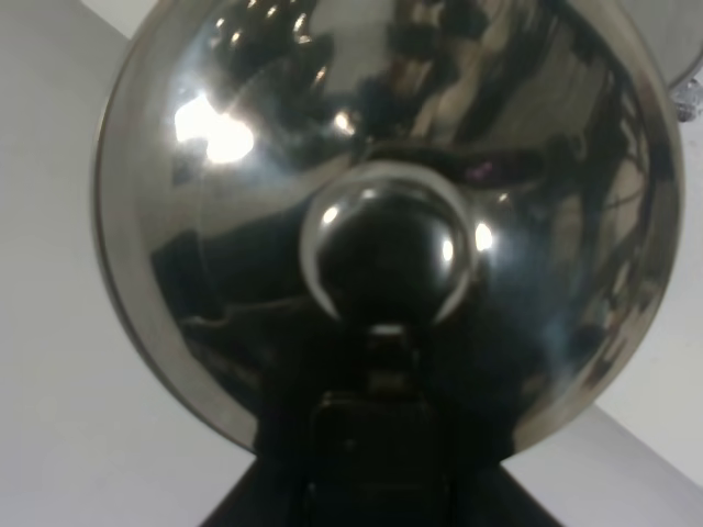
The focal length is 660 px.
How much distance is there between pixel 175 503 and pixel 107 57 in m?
0.23

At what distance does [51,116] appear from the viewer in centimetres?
33.6

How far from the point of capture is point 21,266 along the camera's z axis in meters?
0.32

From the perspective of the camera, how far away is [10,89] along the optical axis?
32.7cm

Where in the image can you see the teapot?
(385, 165)

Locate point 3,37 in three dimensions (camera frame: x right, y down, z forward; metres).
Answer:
(-0.173, -0.113, 0.329)

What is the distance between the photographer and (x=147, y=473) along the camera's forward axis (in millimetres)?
338

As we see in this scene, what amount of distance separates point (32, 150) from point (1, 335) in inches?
3.57

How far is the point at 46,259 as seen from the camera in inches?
12.79

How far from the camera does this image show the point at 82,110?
1.134 ft

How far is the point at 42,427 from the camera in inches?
12.33

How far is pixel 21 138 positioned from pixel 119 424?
0.484 feet

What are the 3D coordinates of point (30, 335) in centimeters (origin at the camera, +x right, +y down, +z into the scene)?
(-15.4, 3.1, 31.6)

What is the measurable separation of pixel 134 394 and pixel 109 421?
0.056 ft

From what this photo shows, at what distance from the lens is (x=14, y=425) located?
308mm
